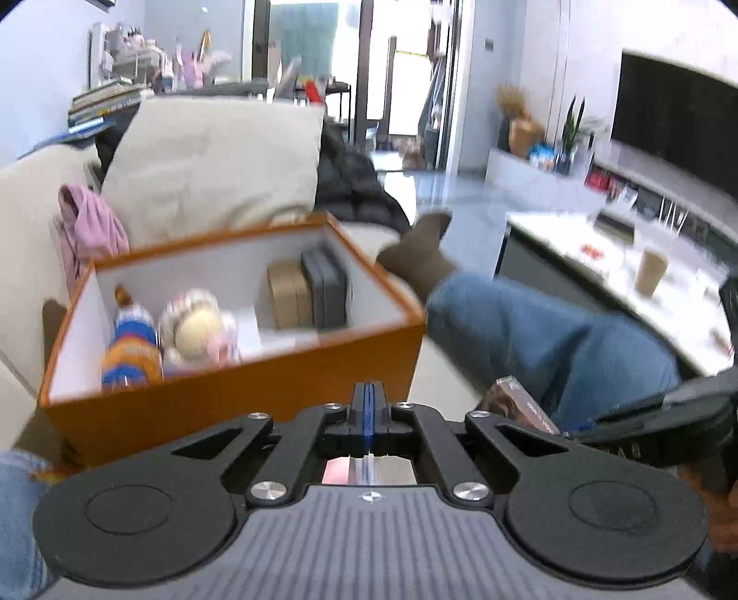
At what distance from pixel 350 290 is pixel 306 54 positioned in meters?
2.937

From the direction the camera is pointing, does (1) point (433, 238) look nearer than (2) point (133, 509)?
No

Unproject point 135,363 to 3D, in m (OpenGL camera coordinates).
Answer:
(-0.221, -0.052, -0.266)

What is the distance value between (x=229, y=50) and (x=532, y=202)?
2.366 meters

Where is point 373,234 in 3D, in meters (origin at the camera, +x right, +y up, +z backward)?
(0.007, 0.147, -0.671)

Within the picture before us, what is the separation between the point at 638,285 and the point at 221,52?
2375 millimetres

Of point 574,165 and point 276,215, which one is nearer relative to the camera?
point 276,215

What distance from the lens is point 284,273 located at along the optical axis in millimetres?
391

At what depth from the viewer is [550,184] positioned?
6.843 feet

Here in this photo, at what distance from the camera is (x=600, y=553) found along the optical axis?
0.035m

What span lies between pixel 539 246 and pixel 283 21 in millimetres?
2845

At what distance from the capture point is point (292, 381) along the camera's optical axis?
9.02 inches

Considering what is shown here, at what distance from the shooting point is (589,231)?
0.823 metres

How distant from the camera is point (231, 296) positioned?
15.66 inches

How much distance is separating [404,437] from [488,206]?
92.17 inches

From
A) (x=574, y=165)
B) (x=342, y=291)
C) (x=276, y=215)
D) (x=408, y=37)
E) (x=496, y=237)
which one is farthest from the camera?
(x=408, y=37)

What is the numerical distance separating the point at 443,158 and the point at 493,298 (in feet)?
9.216

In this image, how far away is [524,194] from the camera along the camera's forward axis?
233.6 centimetres

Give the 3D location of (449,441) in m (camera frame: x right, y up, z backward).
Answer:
(0.020, -0.033, -0.080)

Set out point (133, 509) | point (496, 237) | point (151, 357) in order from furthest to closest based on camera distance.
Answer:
point (496, 237) → point (151, 357) → point (133, 509)

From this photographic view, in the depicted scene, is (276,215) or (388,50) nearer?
(276,215)

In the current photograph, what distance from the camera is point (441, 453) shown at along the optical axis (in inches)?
2.93

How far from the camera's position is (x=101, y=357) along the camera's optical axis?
0.889 ft
